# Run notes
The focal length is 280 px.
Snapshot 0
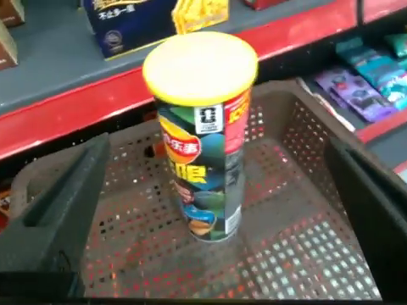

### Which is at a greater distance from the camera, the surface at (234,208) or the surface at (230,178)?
the surface at (234,208)

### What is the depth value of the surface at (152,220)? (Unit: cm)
36.8 centimetres

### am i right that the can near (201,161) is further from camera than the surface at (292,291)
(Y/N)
N

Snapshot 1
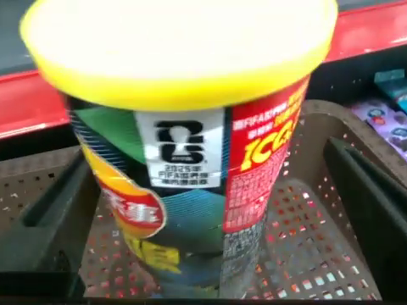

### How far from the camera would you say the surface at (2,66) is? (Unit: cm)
20.3 centimetres

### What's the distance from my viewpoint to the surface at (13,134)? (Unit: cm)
21.9 centimetres

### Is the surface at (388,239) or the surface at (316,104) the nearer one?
the surface at (388,239)

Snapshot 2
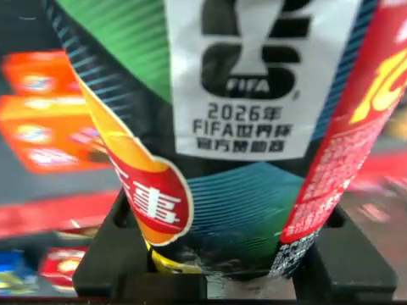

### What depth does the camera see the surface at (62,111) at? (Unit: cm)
31.8 centimetres

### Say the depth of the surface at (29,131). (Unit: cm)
32.6 centimetres

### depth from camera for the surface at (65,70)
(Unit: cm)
38.8 centimetres

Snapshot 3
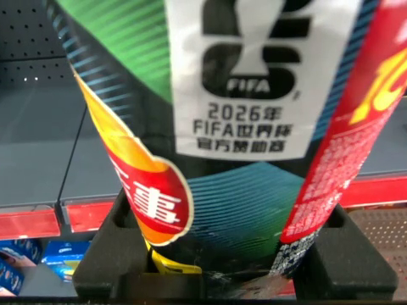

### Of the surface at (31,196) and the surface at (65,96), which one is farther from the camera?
the surface at (65,96)

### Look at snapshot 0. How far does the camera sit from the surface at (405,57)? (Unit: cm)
99.1 centimetres

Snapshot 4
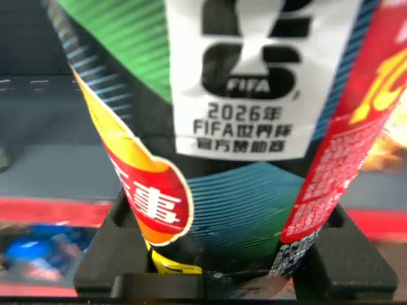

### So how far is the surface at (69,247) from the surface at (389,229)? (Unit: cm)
74.8 centimetres

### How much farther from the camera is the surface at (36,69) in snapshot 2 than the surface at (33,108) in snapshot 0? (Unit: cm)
9.2 centimetres

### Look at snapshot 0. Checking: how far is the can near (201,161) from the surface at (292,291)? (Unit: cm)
20.7 centimetres

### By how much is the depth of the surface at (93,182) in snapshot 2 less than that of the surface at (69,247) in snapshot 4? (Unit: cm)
39.4 centimetres

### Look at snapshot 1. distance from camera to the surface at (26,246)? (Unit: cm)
6.7 centimetres

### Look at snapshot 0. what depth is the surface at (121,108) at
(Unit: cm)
33.0 centimetres

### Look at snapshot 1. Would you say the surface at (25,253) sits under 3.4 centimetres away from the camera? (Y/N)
N

